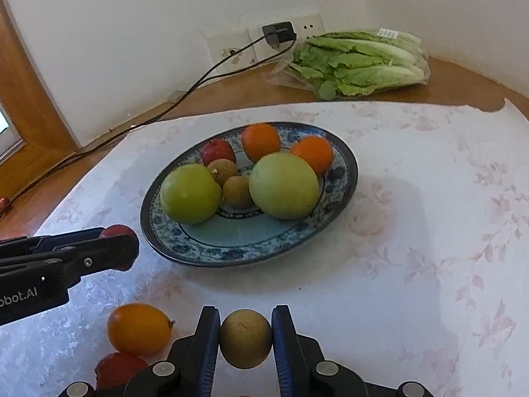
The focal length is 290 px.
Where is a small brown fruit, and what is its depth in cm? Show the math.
Pixel: (237, 196)
Endpoints: (233, 176), (240, 209)
Size in pixels = √((240 − 233)² + (209 − 176)²) = 34 px
Actual size ≈ 2.4 cm
Distance = focal length × actual size / size in pixels = 290 × 2.4 / 34 = 20.5 cm
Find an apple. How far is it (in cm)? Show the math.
Pixel: (214, 150)
Endpoints: (200, 153), (233, 149)
Size in pixels = √((233 − 200)² + (153 − 149)²) = 33 px
Actual size ≈ 2.9 cm
Distance = focal length × actual size / size in pixels = 290 × 2.9 / 33 = 25.5 cm
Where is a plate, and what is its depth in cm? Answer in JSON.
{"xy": [232, 238], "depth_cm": 19.9}
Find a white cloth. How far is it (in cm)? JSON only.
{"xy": [465, 273], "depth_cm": 13.5}
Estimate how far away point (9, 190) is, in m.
0.464
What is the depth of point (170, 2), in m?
0.398
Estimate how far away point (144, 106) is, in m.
0.519
